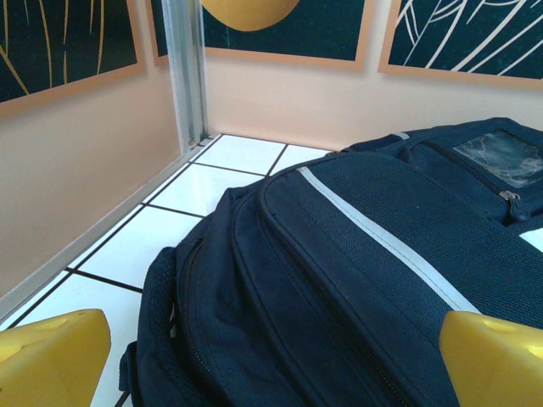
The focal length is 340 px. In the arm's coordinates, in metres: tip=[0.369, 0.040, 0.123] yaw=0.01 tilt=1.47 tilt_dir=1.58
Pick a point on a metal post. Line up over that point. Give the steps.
Metal post: at (185, 76)
Where the gripper would land: below the picture
Error right in the picture: about -0.123 m
Error up in the picture: about 0.429 m
Picture right, in the arm's axes = (cos(yaw), sin(yaw)) = (cos(0.01), sin(0.01)) = (1.000, 0.010)
Picture up, in the arm's axes = (-sin(yaw), cos(yaw)) = (-0.010, 1.000)
Move = error right * picture right + error up * picture up = -0.123 * (1.000, 0.010) + 0.429 * (-0.010, 1.000) = (-0.127, 0.428) m
Goal = tip + move = (0.369, 0.040) + (-0.127, 0.428) = (0.242, 0.468) m
Length of the move = sqrt((-0.127)^2 + 0.428^2) = 0.446 m
Lined up to begin with (within 0.02 m)? 0.446 >= 0.02, so no
